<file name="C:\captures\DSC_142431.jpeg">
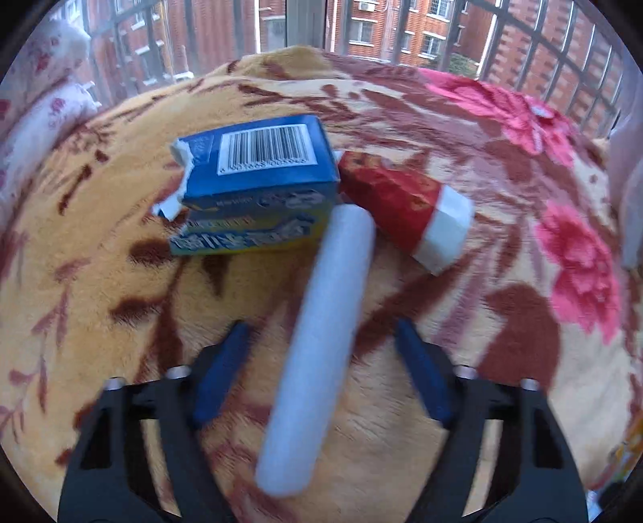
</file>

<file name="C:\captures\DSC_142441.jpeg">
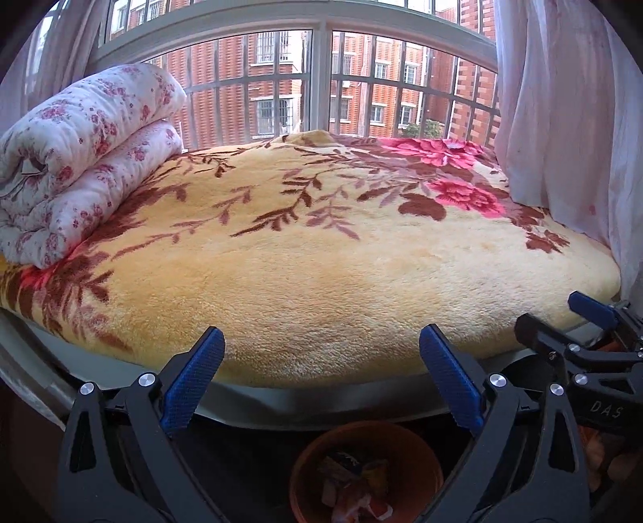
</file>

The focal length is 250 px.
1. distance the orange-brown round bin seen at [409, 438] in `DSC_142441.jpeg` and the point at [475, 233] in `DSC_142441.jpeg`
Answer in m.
0.349 m
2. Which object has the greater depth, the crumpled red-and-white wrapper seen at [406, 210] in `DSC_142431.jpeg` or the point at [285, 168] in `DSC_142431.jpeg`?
The crumpled red-and-white wrapper seen at [406, 210] in `DSC_142431.jpeg`, I'd say.
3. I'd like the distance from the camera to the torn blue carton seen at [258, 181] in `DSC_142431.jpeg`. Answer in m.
Roughly 0.084 m from the viewpoint.
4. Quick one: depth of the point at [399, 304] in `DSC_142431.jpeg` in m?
That's 0.123 m.
